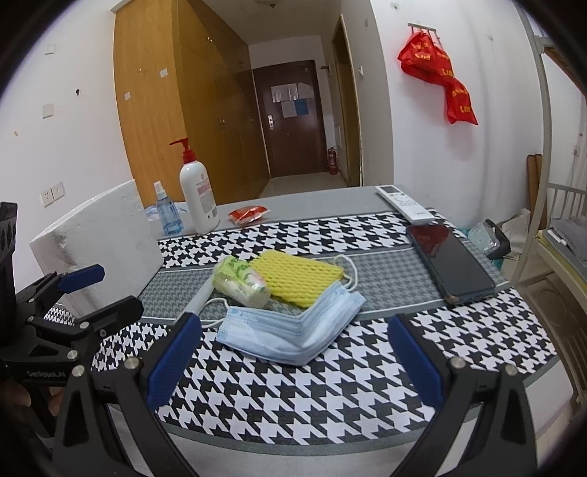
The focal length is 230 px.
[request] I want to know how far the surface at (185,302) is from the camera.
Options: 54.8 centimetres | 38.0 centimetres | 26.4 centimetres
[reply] 26.4 centimetres
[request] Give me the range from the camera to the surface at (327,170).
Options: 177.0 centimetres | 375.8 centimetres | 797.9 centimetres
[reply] 375.8 centimetres
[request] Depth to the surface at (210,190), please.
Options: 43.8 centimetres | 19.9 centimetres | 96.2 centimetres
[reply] 43.8 centimetres
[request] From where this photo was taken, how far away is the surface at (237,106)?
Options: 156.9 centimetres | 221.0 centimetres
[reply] 221.0 centimetres
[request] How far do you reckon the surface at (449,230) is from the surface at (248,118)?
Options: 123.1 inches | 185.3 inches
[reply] 123.1 inches
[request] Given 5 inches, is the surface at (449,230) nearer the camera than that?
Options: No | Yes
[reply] No
